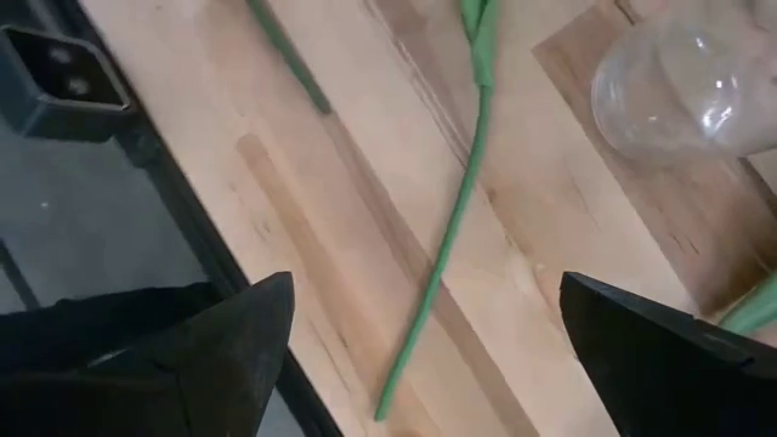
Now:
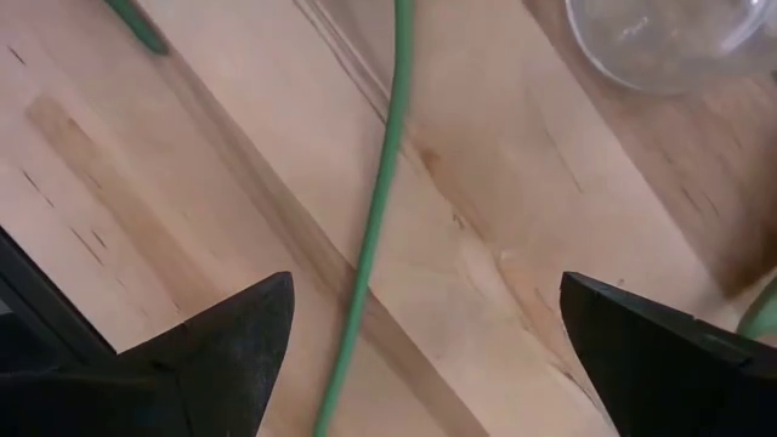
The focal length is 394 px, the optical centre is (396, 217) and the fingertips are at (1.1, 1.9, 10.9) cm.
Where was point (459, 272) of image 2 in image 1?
[506, 276]
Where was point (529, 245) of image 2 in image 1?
[558, 262]
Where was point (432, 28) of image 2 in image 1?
[502, 111]
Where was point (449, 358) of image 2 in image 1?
[494, 338]
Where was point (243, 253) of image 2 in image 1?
[359, 247]
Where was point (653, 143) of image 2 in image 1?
[651, 199]
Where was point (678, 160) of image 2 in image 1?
[668, 213]
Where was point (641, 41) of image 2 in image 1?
[644, 133]
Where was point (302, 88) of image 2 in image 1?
[412, 141]
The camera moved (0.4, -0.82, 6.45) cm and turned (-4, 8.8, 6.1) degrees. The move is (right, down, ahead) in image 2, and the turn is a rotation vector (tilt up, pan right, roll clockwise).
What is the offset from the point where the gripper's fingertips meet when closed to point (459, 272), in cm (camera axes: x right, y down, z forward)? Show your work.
Same point in image 1: (506, 276)
Lens distortion: small
With the camera's turn undone = (506, 276) rotated by (4, -8.8, -6.1) degrees = (446, 238)
Shift in y = 238 − 272 = -34 px
Pixels from centre = 238 − 217 = 21 px
Depth = (focal length × move down − pixels from centre × move ahead) / shift = (394 × (-0.82) − 21 × 6.45) / (-34) = (-323.08 − 135.45) / (-34) = -458.53 / (-34) = 13.5 cm
Right of the camera = (x − centre x) × depth / focal length = (459 − 396) × 13.5 / 394 = 2.2 cm
Down from the camera = (y − centre y) × depth / focal length = (272 − 217) × 13.5 / 394 = 1.9 cm
Offset = (right, down, depth) − fingertips = (2.2, 1.9, 13.5) − (1.1, 1.9, 10.9) = (1.1, 0.0, 2.6) cm
Is that point where the fingertips would close? no
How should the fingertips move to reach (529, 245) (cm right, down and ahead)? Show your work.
Same point in image 1: (558, 262)
Lens distortion: small
With the camera's turn undone = (558, 262) rotated by (4, -8.8, -6.1) degrees = (493, 219)
Shift in x = 493 − 529 = -36 px
Pixels from centre = 493 − 396 = 97 px
Depth = (focal length × move right − pixels from centre × move ahead) / shift = (394 × 0.4 − 97 × 6.45) / (-36) = (157.6 − 625.65) / (-36) = -468.05 / (-36) = 13.0 cm
Right of the camera = (x − centre x) × depth / focal length = (529 − 396) × 13.0 / 394 = 4.4 cm
Down from the camera = (y − centre y) × depth / focal length = (245 − 217) × 13.0 / 394 = 0.9 cm
Offset = (right, down, depth) − fingertips = (4.4, 0.9, 13.0) − (1.1, 1.9, 10.9) = (3.3, -1.0, 2.1) cm
Is that point where the fingertips would close? no
